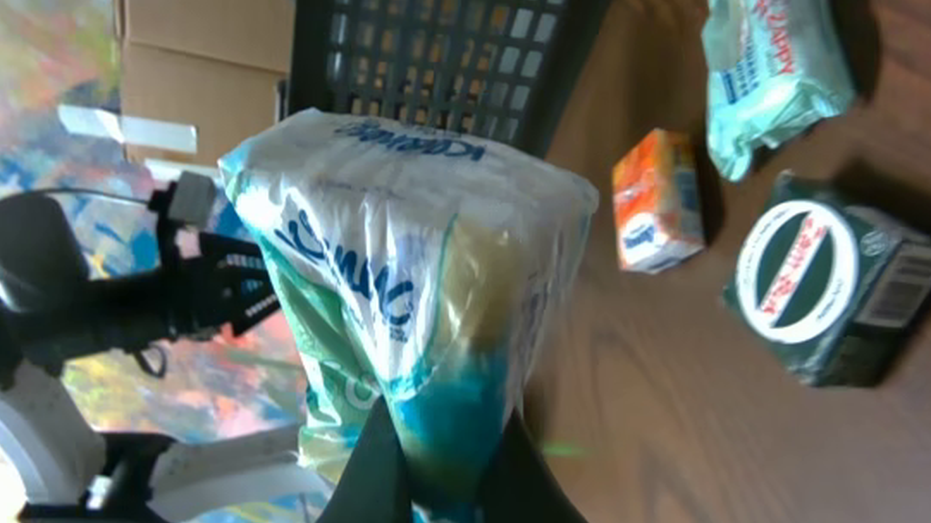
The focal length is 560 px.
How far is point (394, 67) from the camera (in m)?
0.517
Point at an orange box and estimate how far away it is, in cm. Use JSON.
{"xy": [658, 207], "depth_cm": 31.1}
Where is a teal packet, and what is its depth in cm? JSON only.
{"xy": [780, 76], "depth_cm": 23.6}
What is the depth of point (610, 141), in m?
0.451
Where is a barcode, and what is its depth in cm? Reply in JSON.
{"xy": [909, 277], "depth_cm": 18.2}
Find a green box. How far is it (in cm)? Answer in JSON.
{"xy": [837, 276], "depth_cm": 19.6}
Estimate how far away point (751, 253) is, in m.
0.238
